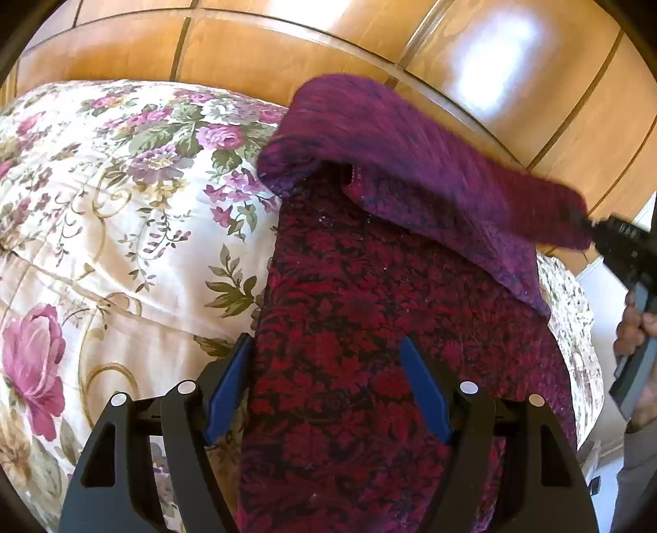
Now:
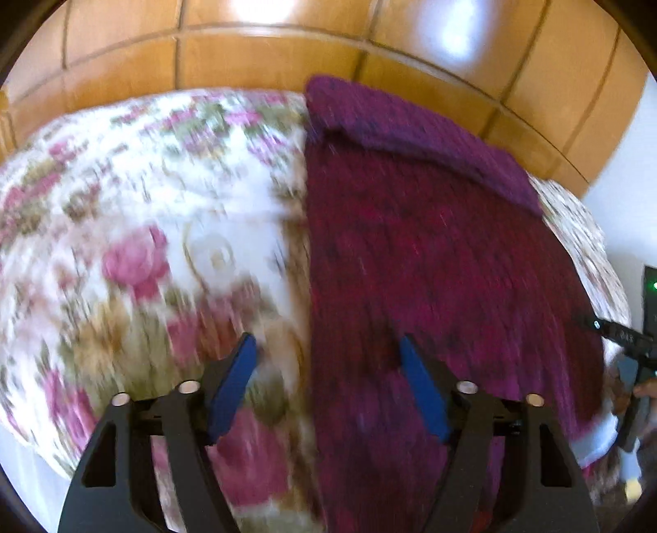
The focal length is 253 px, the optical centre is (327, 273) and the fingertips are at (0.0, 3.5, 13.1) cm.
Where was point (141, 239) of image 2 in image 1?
[38, 325]
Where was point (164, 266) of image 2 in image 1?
[57, 386]
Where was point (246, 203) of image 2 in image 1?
[167, 297]
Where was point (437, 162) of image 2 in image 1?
[455, 249]
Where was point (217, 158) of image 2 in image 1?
[162, 198]
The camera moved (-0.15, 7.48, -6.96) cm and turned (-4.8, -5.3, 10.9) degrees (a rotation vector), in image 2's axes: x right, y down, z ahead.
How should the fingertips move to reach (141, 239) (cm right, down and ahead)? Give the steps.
In image 1: (38, 325)
Lens distortion: too large to triangulate
Estimated depth ≈ 14.7 cm
Right of the camera ≈ -13.7 cm
Down from the camera ≈ -2.5 cm
Offset = (right, down, depth) − fingertips = (-13.7, -2.5, 14.7) − (0.0, 3.5, 13.1) = (-13.7, -6.0, 1.6) cm
Would the fingertips close on that exact spot? no
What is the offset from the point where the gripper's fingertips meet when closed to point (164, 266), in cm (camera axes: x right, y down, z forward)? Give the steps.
In image 1: (57, 386)
Lens distortion: too large to triangulate
Estimated depth ≈ 13.9 cm
Right of the camera ≈ -10.6 cm
Down from the camera ≈ -0.5 cm
Offset = (right, down, depth) − fingertips = (-10.6, -0.5, 13.9) − (0.0, 3.5, 13.1) = (-10.6, -4.0, 0.8) cm
Would the fingertips close on that exact spot? no
